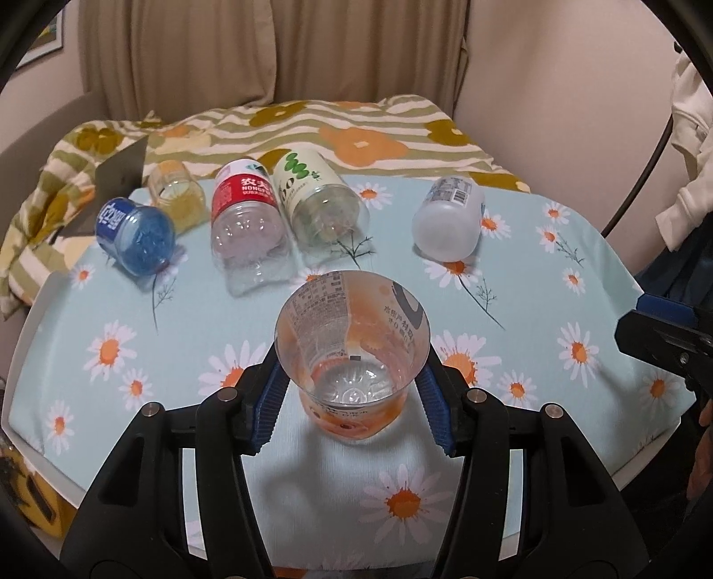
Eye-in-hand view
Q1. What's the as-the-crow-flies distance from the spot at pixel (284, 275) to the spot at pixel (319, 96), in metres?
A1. 1.401

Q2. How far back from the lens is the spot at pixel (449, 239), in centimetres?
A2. 22.3

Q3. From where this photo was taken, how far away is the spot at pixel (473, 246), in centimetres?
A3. 22.0

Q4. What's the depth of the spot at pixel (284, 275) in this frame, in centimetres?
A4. 22.8

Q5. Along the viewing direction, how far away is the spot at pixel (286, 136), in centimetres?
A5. 78.1

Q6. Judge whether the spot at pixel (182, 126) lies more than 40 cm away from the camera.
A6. yes

